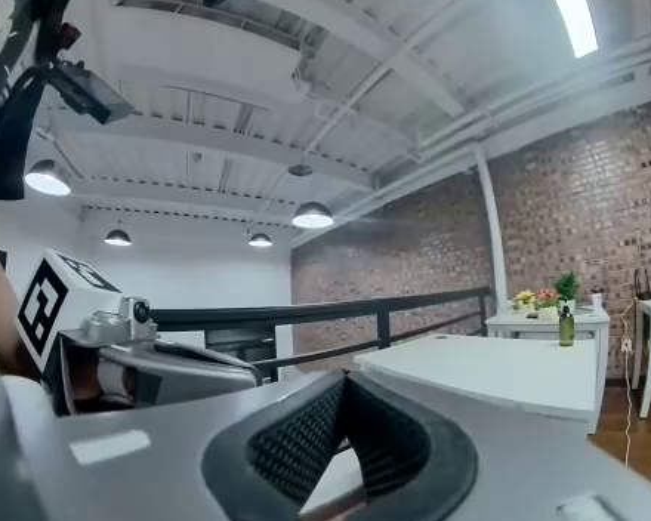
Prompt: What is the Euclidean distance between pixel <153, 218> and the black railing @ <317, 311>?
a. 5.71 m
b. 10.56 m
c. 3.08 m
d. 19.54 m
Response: a.

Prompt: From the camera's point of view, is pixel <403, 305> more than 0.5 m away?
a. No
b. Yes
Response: b.

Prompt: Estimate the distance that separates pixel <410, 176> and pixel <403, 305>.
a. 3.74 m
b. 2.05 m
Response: b.

